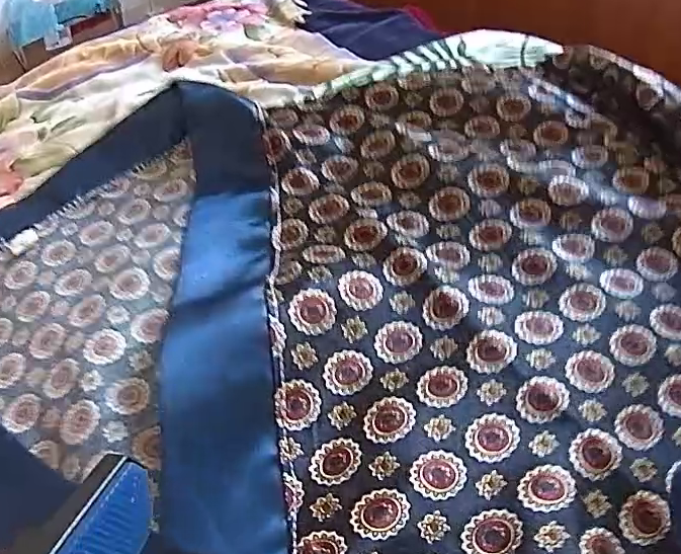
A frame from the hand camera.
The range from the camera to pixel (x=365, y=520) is 151 mm.
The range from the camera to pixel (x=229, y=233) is 240 mm.
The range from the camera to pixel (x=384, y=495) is 156 mm.
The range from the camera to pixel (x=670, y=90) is 250 mm.
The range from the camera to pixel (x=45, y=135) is 891 mm.
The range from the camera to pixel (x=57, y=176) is 284 mm.
